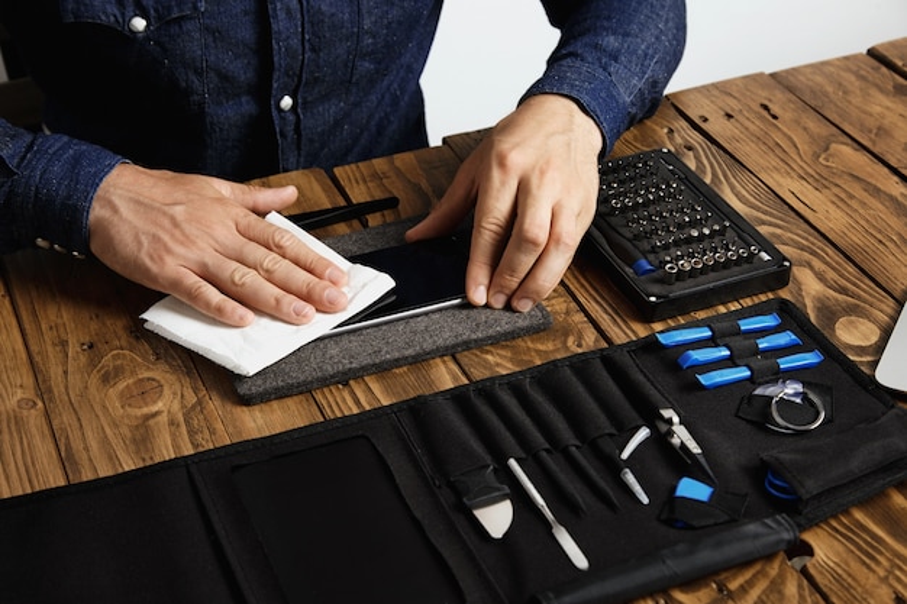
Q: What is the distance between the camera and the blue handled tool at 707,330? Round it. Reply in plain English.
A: 1.3m from the camera.
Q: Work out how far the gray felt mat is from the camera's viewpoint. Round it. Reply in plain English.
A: Depth: 1.3m.
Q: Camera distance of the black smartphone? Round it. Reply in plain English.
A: Its depth is about 1.4m.
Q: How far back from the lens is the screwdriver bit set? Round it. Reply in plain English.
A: Approximately 1.4m.
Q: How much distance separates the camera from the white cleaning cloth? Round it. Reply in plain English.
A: Depth: 1.3m.
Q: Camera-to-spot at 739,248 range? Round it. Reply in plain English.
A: It's about 1.4m away.
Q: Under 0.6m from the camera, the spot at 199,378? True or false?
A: False
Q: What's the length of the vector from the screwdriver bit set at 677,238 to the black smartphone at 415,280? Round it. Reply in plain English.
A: The distance is about 0.2m.
